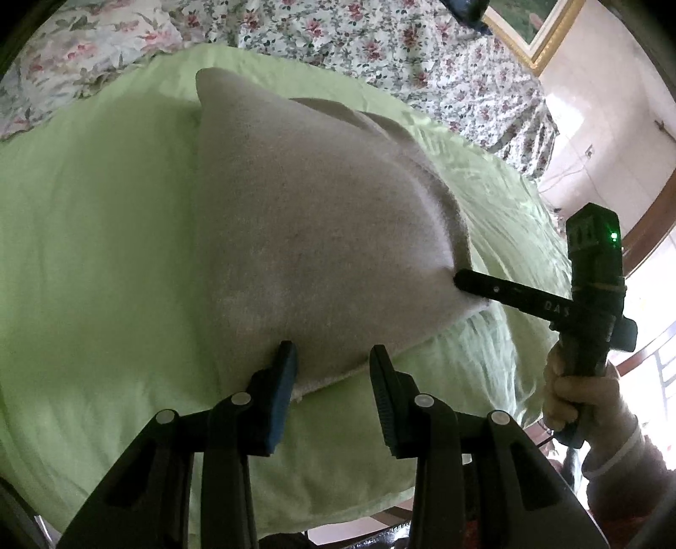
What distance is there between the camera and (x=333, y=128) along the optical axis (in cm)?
19.3

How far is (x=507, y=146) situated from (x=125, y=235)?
3.404ft

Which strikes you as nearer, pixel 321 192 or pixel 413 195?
pixel 321 192

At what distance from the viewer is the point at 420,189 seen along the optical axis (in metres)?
0.196

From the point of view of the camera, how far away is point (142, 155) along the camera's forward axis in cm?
15.8

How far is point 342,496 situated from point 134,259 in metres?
0.170

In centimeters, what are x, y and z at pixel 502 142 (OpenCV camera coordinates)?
(58.9, -48.8, 66.9)

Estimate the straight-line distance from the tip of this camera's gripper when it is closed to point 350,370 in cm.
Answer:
1.4

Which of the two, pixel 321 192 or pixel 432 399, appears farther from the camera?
pixel 321 192

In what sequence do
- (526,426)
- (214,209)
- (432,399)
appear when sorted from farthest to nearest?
(526,426) → (214,209) → (432,399)

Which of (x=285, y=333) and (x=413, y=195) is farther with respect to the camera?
(x=413, y=195)

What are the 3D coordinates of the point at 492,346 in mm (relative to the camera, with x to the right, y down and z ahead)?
(150, 61, 208)

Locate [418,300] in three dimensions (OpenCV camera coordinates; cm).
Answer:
(5.4, 1.2, 15.9)

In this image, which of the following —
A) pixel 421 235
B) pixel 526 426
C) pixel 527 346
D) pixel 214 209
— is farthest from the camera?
pixel 527 346

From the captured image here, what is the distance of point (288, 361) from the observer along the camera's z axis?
0.102 meters

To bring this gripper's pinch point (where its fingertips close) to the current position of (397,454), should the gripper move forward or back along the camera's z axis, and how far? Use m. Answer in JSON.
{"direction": "back", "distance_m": 0.066}

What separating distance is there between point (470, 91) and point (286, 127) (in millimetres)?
718

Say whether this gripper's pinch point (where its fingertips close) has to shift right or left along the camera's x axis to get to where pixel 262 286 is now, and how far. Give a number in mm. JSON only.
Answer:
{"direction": "left", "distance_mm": 34}

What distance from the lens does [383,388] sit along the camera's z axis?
0.291 feet

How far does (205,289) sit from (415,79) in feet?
2.276

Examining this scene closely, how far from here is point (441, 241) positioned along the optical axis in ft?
0.634

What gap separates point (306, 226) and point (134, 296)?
101 millimetres

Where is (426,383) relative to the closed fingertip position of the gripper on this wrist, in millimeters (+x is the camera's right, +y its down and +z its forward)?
(60, 30, 20)

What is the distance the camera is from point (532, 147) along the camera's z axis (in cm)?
67.7

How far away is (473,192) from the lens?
445 mm

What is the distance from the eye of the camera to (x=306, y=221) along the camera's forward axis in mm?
141

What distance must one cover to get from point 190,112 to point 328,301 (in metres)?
0.272
